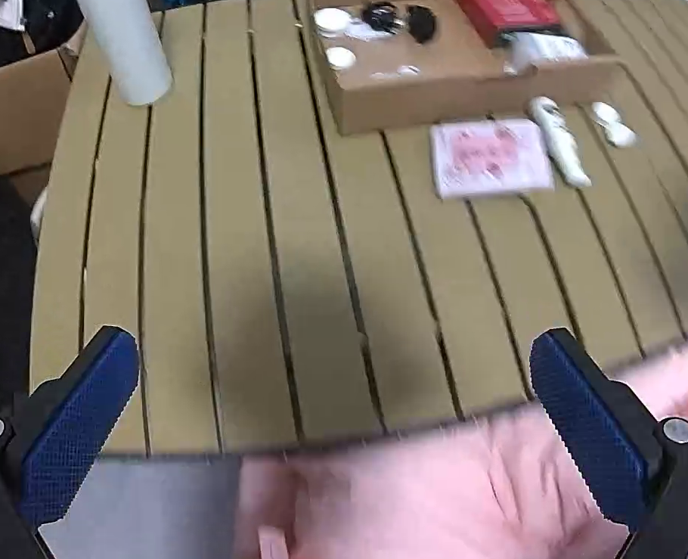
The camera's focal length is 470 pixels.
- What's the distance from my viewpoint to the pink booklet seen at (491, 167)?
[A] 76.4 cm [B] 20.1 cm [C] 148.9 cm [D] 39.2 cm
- D
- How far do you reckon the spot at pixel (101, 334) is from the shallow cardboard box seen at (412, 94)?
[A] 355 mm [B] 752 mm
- A
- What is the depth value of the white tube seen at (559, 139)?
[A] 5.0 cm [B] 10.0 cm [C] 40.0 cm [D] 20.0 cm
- C
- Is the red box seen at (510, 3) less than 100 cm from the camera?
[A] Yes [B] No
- A
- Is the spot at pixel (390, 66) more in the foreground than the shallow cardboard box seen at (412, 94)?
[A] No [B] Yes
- A
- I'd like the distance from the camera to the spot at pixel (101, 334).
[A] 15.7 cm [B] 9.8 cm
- B
